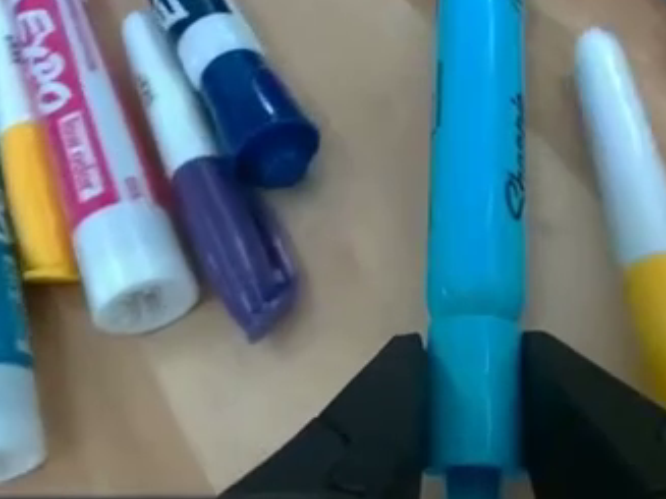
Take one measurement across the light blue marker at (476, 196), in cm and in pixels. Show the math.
Physical size ≈ 1.6 cm
Edges: (430, 196), (524, 196)
Apparent size = 524 − 430 = 94 px
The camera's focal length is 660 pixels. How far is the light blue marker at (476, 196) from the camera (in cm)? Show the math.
Depth = focal length × physical size ÷ apparent size = 660 × 1.6 ÷ 94 = 11.2 cm
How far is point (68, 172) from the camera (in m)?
0.12
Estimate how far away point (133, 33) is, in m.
0.15
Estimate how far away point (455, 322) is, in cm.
10.2
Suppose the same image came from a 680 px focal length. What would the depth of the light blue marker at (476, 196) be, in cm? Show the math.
Depth = focal length × physical size ÷ apparent size = 680 × 1.6 ÷ 94 = 11.6 cm
